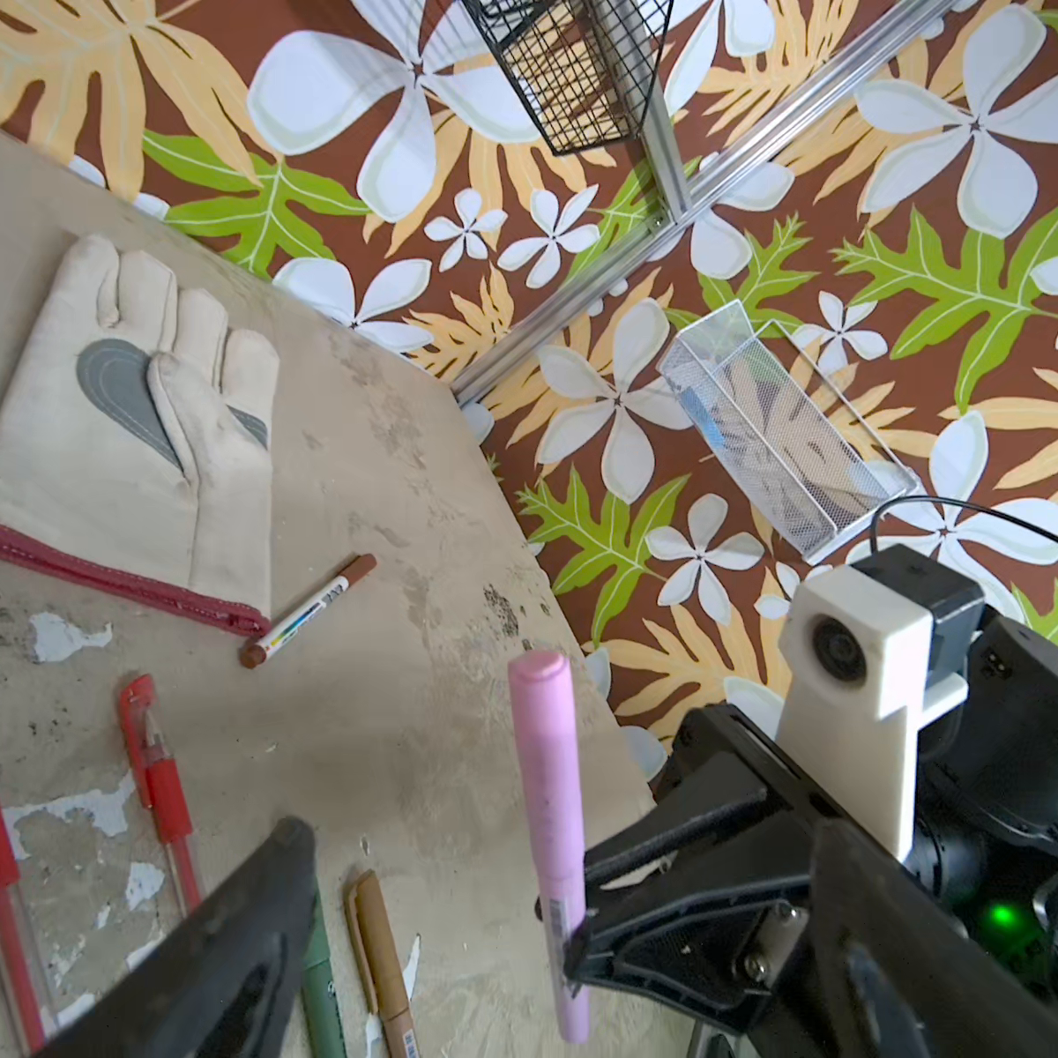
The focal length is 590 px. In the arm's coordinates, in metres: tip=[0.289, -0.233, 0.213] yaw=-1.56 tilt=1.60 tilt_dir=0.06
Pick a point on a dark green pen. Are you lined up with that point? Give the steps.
Dark green pen: at (317, 1011)
Where the gripper would land if it went straight down: below the picture
Offset right in the picture ≈ 0.085 m
Offset up in the picture ≈ 0.082 m
Picture right, in the arm's axes = (cos(yaw), sin(yaw)) = (cos(-1.56), sin(-1.56)) = (0.011, -1.000)
Picture up, in the arm's axes = (-sin(yaw), cos(yaw)) = (1.000, 0.011)
Move = offset right · picture right + offset up · picture up = 0.085 · (0.011, -1.000) + 0.082 · (1.000, 0.011) = (0.083, -0.084) m
New position = tip + move = (0.289, -0.233) + (0.083, -0.084) = (0.372, -0.317) m
Distance to move = √(0.083² + (-0.084)²) = 0.118 m
Lined up (within 0.02 m)? 0.118 ≥ 0.02, so no
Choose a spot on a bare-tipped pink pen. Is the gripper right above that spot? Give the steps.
Bare-tipped pink pen: at (541, 685)
Where the gripper would land if it went straight down: below the picture
Offset right in the picture ≈ -0.011 m
Offset up in the picture ≈ 0.028 m
Picture right, in the arm's axes = (cos(yaw), sin(yaw)) = (cos(-1.56), sin(-1.56)) = (0.011, -1.000)
Picture up, in the arm's axes = (-sin(yaw), cos(yaw)) = (1.000, 0.011)
Move = offset right · picture right + offset up · picture up = -0.011 · (0.011, -1.000) + 0.028 · (1.000, 0.011) = (0.028, 0.011) m
New position = tip + move = (0.289, -0.233) + (0.028, 0.011) = (0.317, -0.222) m
Distance to move = √(0.028² + 0.011²) = 0.030 m
Lined up (within 0.02 m)? 0.030 ≥ 0.02, so no
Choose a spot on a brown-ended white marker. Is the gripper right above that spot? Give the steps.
Brown-ended white marker: at (359, 567)
Where the gripper would land if it went straight down: below the picture
Offset right in the picture ≈ 0.001 m
Offset up in the picture ≈ 0.305 m
Picture right, in the arm's axes = (cos(yaw), sin(yaw)) = (cos(-1.56), sin(-1.56)) = (0.011, -1.000)
Picture up, in the arm's axes = (-sin(yaw), cos(yaw)) = (1.000, 0.011)
Move = offset right · picture right + offset up · picture up = 0.001 · (0.011, -1.000) + 0.305 · (1.000, 0.011) = (0.305, 0.002) m
New position = tip + move = (0.289, -0.233) + (0.305, 0.002) = (0.594, -0.231) m
Distance to move = √(0.305² + 0.002²) = 0.305 m
Lined up (within 0.02 m)? 0.305 ≥ 0.02, so no
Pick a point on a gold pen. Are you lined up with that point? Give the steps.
Gold pen: at (365, 905)
Where the gripper would land if it went straight down: below the picture
Offset right in the picture ≈ 0.091 m
Offset up in the picture ≈ 0.126 m
Picture right, in the arm's axes = (cos(yaw), sin(yaw)) = (cos(-1.56), sin(-1.56)) = (0.011, -1.000)
Picture up, in the arm's axes = (-sin(yaw), cos(yaw)) = (1.000, 0.011)
Move = offset right · picture right + offset up · picture up = 0.091 · (0.011, -1.000) + 0.126 · (1.000, 0.011) = (0.127, -0.090) m
New position = tip + move = (0.289, -0.233) + (0.127, -0.090) = (0.416, -0.323) m
Distance to move = √(0.127² + (-0.090)²) = 0.156 m
Lined up (within 0.02 m)? 0.156 ≥ 0.02, so no
